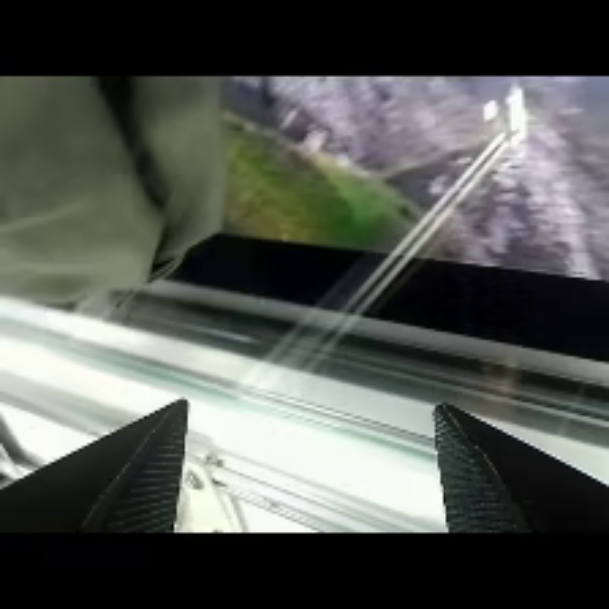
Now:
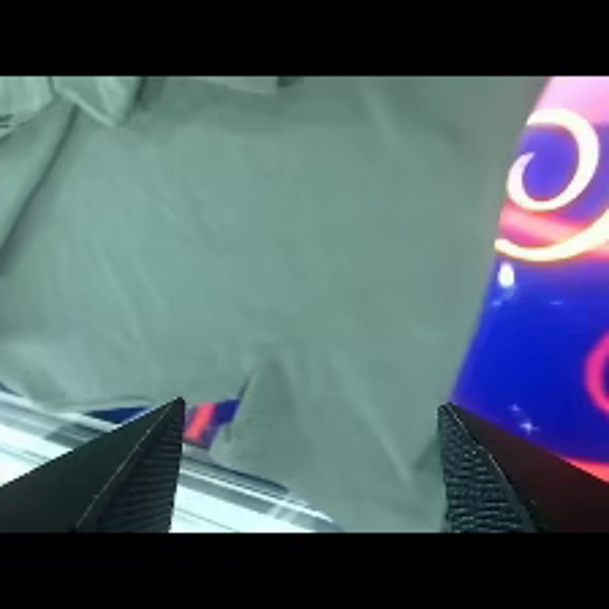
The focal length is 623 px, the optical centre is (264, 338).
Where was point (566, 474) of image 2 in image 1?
on the gripper
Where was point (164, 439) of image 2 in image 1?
on the gripper
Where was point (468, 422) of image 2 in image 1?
on the gripper
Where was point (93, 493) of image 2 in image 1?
on the gripper
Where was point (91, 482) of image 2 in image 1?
on the gripper
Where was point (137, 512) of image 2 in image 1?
on the gripper
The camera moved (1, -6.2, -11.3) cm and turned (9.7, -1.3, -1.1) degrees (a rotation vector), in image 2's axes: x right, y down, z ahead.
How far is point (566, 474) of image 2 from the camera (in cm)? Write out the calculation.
Same point in image 1: it moves with the camera, so can't triangulate
Depth by eye ≈ 12.5 cm
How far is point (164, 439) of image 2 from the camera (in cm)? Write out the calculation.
Same point in image 1: it moves with the camera, so can't triangulate
Depth by eye ≈ 15.8 cm
